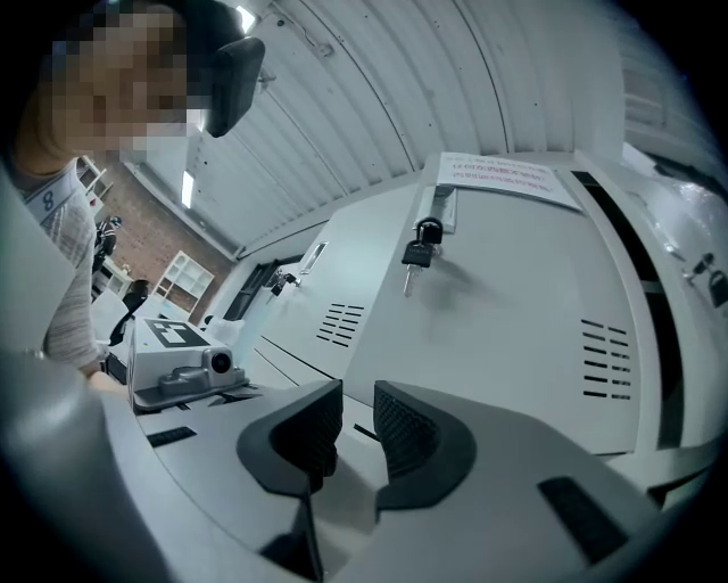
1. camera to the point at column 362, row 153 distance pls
1.175 m
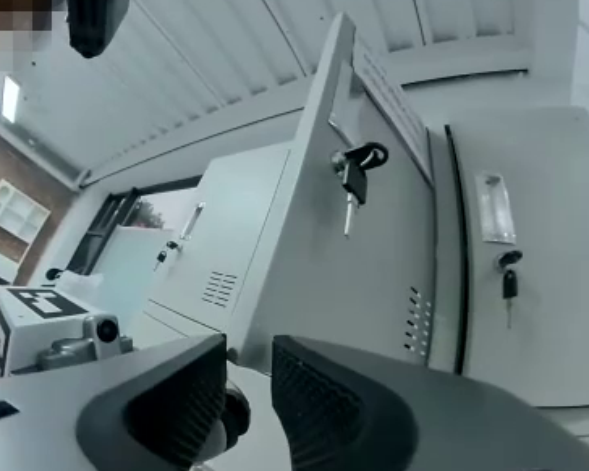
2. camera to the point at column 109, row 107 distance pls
1.871 m
